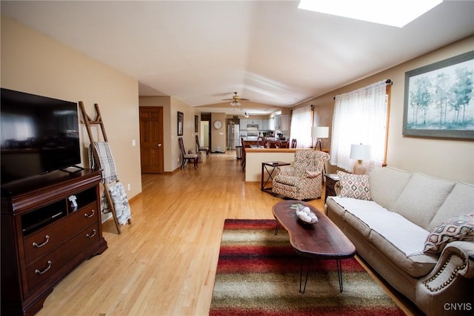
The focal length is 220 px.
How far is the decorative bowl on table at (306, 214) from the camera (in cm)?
229.3
